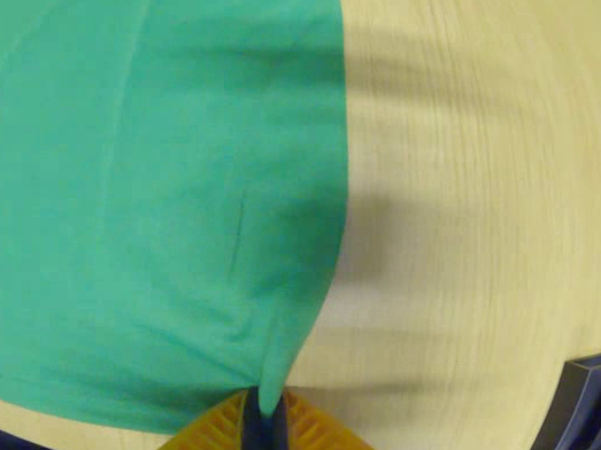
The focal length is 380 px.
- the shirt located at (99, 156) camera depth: 136 millimetres
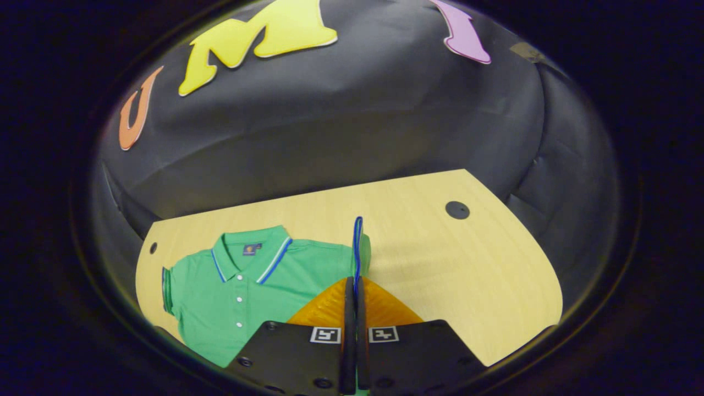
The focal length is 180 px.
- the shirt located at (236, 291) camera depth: 206 millimetres
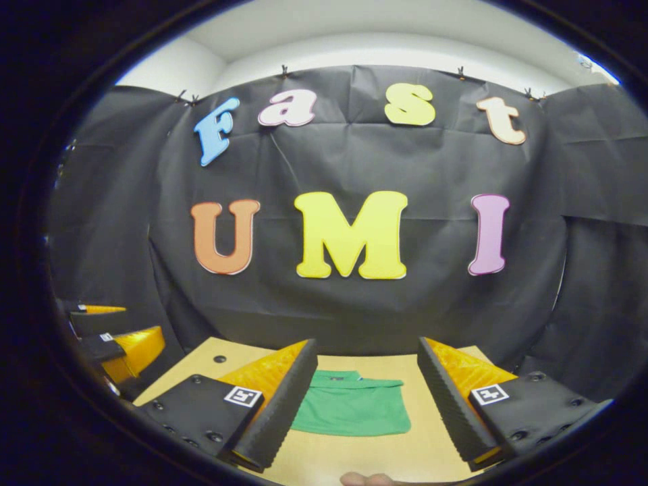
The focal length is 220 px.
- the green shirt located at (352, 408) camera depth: 422 millimetres
